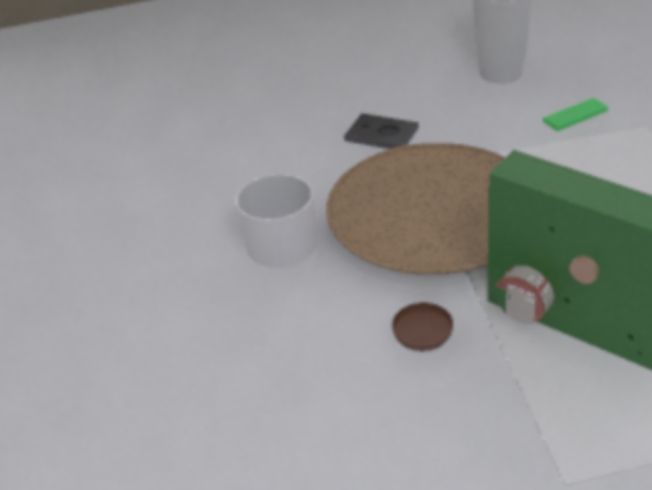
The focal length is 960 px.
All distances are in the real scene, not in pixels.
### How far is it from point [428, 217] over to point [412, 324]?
15.3 cm.

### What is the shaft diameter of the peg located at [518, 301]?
4.7 cm.

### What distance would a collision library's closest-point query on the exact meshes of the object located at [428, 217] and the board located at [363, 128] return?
1.6 cm.

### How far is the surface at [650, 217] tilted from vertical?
89°.

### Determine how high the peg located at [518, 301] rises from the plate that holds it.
1.9 cm.

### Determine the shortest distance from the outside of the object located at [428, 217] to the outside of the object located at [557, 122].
9.9 cm.

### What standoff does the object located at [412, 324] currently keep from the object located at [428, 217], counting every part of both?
3.3 cm.

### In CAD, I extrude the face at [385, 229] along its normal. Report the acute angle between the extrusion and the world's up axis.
0°.

